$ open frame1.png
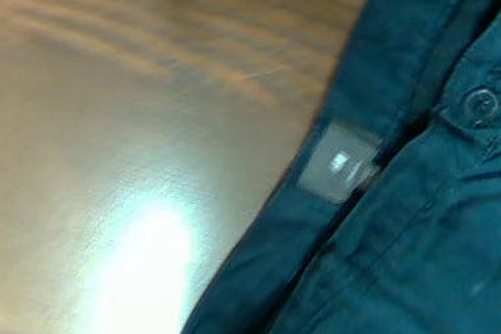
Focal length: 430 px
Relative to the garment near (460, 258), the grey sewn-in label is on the left in the image.
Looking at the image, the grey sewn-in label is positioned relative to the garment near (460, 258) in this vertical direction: up.
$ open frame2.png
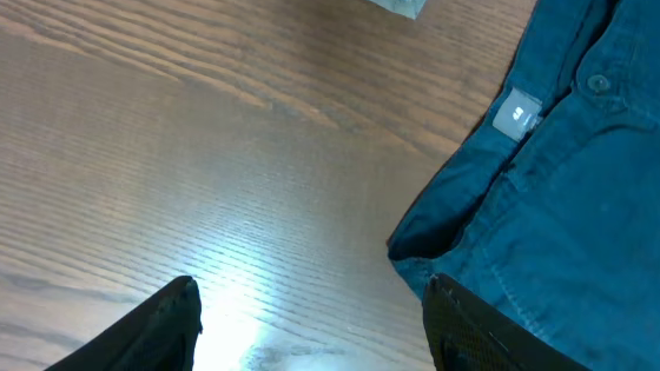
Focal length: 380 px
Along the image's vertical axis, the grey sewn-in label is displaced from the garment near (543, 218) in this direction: up.
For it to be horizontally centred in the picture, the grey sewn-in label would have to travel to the left.
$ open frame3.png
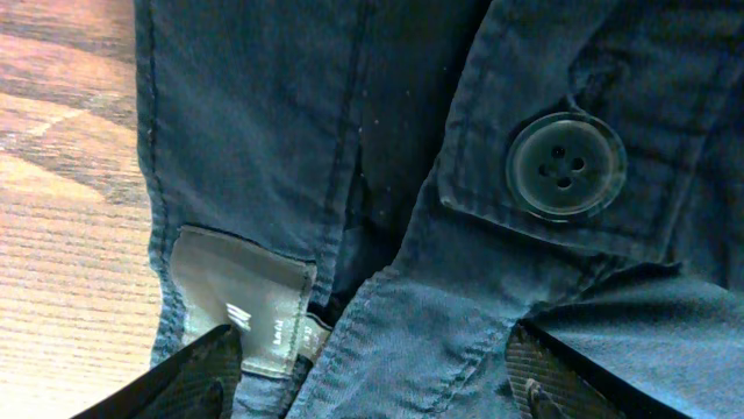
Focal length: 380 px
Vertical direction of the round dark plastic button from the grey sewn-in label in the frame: up
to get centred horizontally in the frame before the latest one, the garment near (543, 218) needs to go left.
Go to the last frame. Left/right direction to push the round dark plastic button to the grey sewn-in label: left.
